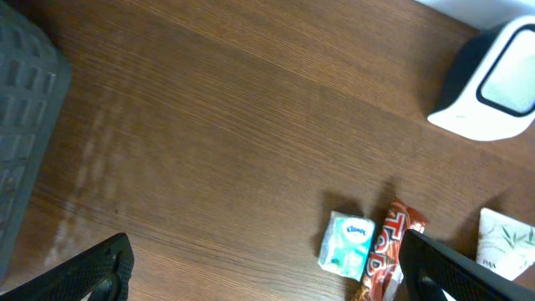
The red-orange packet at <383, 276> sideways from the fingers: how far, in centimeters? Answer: right: 14.4
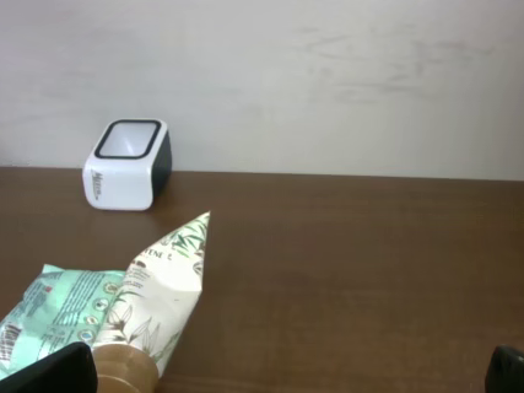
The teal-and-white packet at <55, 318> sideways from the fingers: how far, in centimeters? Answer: left: 17.7
